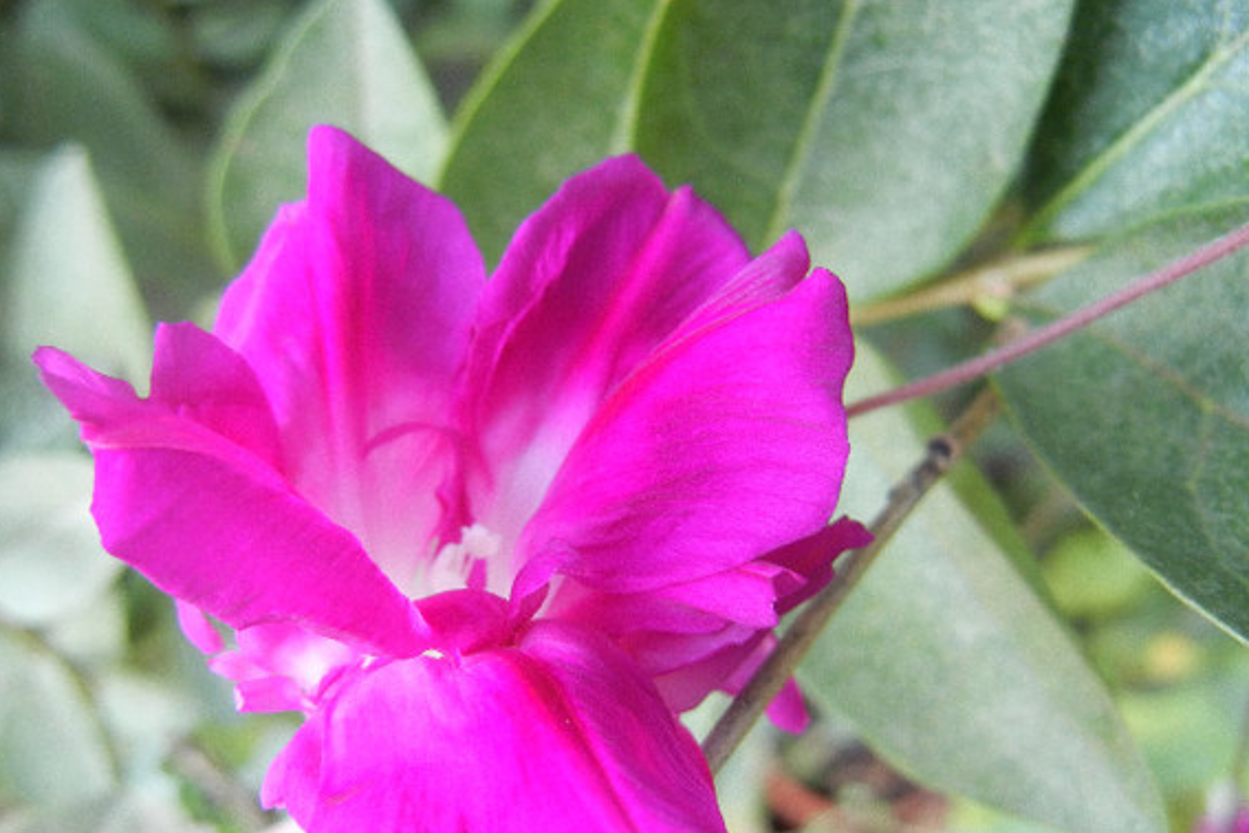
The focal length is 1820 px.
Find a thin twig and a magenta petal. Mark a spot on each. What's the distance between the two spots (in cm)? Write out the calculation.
Thin twig: at (844, 580), depth ≈ 14.5 cm
Magenta petal: at (507, 805), depth ≈ 12.4 cm
Difference across the image ≈ 3.1 cm
Depth difference = 14.5 - 12.4 = 2.1 cm
Straight-line distance = √(difference across the image² + depth difference²) = √(3.1² + 2.1²) = 3.7 cm
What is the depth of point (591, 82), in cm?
17.9
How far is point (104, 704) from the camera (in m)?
0.241
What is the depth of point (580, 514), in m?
0.134
